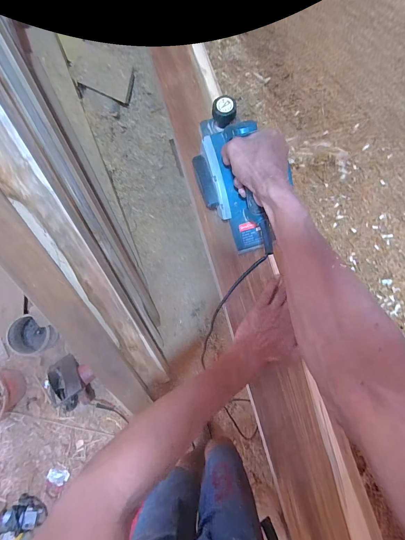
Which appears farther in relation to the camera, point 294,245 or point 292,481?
point 292,481

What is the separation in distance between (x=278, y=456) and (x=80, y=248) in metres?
0.709

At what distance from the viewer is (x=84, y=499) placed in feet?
0.776

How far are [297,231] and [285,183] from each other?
0.217 ft

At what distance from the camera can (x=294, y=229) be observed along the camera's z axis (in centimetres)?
30.5

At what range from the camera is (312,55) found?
2.057ft

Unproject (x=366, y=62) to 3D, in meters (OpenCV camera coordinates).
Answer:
(0.359, -0.453, 0.581)

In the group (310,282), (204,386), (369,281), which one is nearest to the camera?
(310,282)

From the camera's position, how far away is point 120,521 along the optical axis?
0.234 metres

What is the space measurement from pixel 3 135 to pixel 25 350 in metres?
1.085

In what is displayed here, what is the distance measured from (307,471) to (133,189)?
1102 mm

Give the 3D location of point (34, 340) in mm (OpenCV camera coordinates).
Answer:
(-839, 350, 1332)

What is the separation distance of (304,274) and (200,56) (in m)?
0.563

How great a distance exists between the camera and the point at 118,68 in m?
0.890

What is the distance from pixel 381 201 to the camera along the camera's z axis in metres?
0.542

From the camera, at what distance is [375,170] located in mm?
556

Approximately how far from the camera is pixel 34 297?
0.816 m

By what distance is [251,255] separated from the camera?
503 millimetres

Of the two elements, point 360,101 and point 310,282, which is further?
point 360,101

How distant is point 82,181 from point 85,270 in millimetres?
297

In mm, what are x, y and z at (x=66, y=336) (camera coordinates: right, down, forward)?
(-469, 227, 916)

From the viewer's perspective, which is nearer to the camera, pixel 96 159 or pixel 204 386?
pixel 204 386

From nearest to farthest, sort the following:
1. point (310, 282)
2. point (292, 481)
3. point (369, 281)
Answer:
point (310, 282) < point (292, 481) < point (369, 281)
